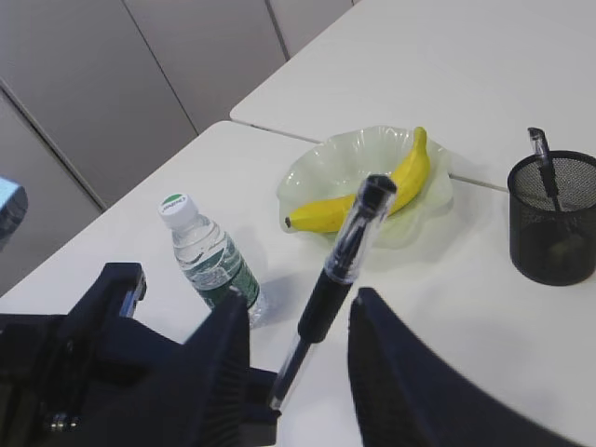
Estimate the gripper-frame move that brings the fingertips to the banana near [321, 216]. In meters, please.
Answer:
right by 0.038 meters, down by 0.166 meters and forward by 0.394 meters
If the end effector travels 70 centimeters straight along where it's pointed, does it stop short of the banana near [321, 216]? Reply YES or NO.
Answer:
NO
